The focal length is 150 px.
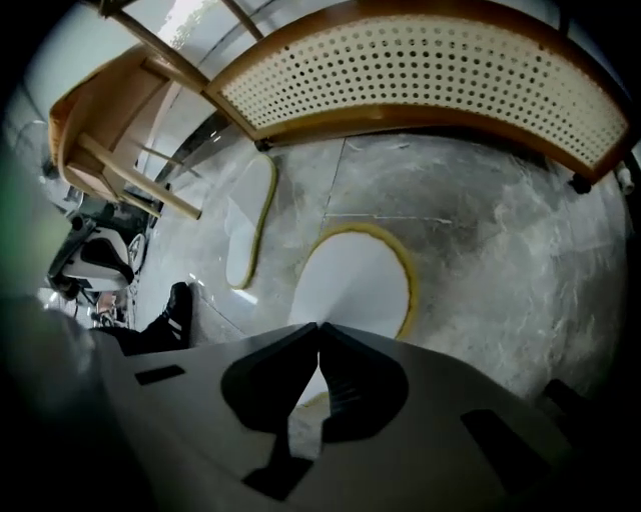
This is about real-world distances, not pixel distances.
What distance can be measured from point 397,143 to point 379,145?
28 mm

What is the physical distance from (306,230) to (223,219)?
241mm

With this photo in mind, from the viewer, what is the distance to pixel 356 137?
0.22 meters

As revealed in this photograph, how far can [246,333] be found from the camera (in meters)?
0.23

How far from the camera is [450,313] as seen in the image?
0.415ft

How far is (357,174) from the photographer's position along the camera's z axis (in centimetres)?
20.6

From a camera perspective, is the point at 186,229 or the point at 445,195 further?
the point at 186,229

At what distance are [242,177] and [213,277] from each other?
0.25m

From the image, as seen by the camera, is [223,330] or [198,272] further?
[198,272]

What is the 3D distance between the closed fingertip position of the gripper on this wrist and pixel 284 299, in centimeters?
11.3

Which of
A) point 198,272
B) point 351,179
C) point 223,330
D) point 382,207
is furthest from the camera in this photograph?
point 198,272

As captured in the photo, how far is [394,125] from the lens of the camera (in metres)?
0.17

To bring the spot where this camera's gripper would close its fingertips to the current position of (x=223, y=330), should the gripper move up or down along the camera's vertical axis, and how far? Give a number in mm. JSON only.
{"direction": "down", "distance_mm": 104}

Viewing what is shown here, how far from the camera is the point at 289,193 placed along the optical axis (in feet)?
0.82

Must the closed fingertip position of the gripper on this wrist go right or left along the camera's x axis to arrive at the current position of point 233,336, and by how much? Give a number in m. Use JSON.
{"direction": "left", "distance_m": 0.156}

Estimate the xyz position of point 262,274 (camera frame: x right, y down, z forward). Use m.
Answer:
(-0.094, 0.037, 0.235)

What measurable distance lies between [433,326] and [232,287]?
31.2 centimetres

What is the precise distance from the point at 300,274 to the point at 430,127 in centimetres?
31.1

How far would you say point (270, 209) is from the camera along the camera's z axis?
259 millimetres

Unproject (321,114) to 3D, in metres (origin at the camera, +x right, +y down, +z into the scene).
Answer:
(0.000, -0.208, 0.182)

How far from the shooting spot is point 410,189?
171mm

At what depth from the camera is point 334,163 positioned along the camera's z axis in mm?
227

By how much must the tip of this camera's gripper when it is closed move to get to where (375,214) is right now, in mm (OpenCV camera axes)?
(75, -101, 77)

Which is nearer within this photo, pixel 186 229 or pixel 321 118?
pixel 321 118

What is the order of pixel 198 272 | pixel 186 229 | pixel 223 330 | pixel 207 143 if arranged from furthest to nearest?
pixel 207 143 → pixel 186 229 → pixel 198 272 → pixel 223 330

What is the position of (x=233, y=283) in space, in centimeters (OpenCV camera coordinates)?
(-15.9, 5.8, 25.1)
